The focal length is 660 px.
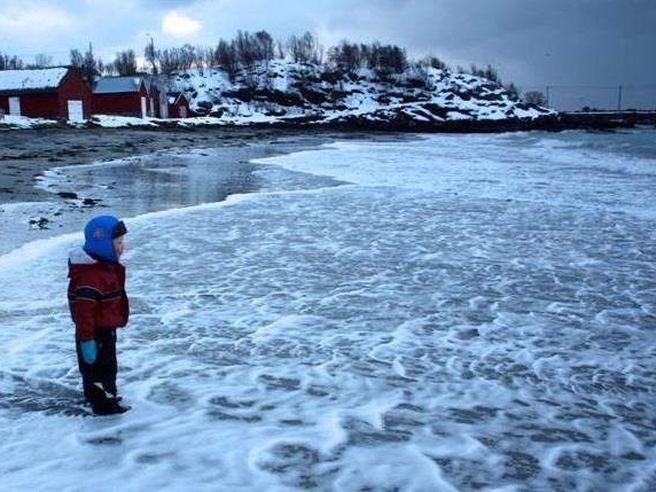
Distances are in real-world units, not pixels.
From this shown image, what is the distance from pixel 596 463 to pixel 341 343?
266 centimetres

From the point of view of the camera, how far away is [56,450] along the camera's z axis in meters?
4.07

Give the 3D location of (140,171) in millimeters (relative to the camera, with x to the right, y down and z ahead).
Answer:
(-6467, -2572, 22923)

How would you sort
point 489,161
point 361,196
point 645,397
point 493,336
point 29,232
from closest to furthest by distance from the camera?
1. point 645,397
2. point 493,336
3. point 29,232
4. point 361,196
5. point 489,161

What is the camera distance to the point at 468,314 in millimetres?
7081

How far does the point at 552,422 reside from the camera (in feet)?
15.0

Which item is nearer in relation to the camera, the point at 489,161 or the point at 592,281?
the point at 592,281

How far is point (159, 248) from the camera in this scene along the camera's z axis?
10224mm

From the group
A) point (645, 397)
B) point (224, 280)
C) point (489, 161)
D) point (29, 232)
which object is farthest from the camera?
point (489, 161)

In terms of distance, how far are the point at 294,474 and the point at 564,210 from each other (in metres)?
12.4

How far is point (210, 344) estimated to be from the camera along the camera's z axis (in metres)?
6.11

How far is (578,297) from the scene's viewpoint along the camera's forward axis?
25.4 feet

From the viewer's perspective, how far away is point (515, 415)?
467 centimetres

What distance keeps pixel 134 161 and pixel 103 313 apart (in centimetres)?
2427

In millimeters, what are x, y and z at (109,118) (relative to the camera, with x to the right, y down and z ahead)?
(-17671, -10300, 53800)

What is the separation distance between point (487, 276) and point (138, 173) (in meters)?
16.0

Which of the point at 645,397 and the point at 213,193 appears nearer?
the point at 645,397

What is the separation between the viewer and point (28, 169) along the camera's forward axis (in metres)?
21.5

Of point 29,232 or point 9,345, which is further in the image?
point 29,232

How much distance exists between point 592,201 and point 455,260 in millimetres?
8218

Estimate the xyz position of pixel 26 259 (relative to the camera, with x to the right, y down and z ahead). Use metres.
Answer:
(-4.15, 0.19, 9.18)

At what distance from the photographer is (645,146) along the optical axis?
4459 cm

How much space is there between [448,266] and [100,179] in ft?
45.5
